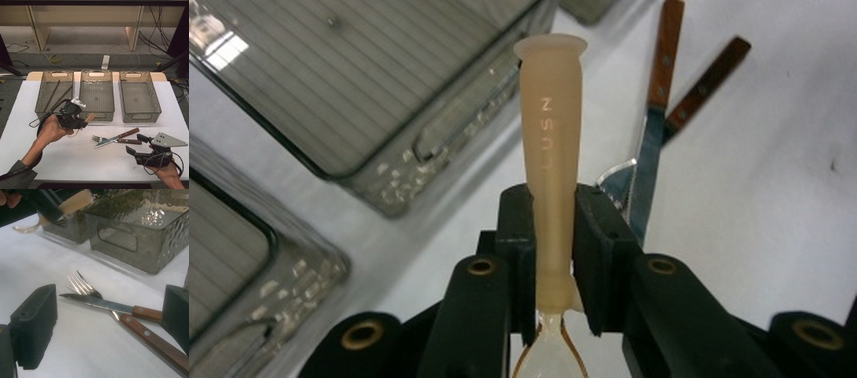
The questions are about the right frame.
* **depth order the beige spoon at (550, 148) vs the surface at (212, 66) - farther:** surface at (212, 66)
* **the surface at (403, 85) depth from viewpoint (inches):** 9
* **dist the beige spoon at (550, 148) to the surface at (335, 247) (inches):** 6
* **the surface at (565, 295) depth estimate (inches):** 3
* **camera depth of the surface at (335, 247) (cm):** 19
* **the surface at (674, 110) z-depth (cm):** 23
